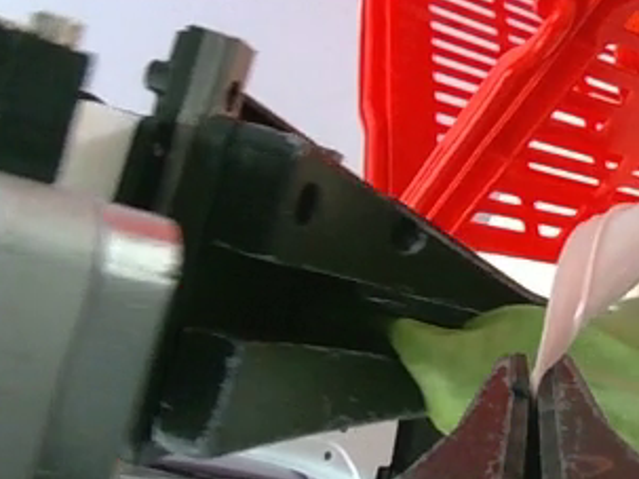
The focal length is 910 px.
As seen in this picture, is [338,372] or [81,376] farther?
[338,372]

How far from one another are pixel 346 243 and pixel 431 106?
0.956ft

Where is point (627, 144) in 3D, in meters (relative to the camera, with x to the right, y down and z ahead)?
(0.119, -0.037, 0.340)

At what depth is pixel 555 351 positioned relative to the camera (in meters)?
0.137

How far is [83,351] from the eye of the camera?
11.4 centimetres

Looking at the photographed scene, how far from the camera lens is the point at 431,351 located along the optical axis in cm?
18.9

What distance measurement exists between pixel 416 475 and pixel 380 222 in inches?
3.65

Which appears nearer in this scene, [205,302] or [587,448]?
[587,448]

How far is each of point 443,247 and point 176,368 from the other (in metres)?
0.064

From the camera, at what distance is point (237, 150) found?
0.161 metres

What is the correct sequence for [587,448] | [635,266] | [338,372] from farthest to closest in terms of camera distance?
[338,372], [635,266], [587,448]

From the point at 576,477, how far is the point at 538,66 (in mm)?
231

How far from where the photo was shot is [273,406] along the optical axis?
0.170 metres

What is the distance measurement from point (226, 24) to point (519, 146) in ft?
1.804

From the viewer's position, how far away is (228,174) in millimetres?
161

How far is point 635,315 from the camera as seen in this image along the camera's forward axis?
0.156 metres

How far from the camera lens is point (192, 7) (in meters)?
0.824

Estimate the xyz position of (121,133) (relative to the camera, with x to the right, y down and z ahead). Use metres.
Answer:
(-0.031, -0.017, 0.162)

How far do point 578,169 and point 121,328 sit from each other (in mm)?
268

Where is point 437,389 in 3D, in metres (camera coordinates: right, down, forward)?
(0.024, 0.031, 0.185)

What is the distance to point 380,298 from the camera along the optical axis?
0.614 feet

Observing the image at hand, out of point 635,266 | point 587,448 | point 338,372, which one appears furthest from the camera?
point 338,372
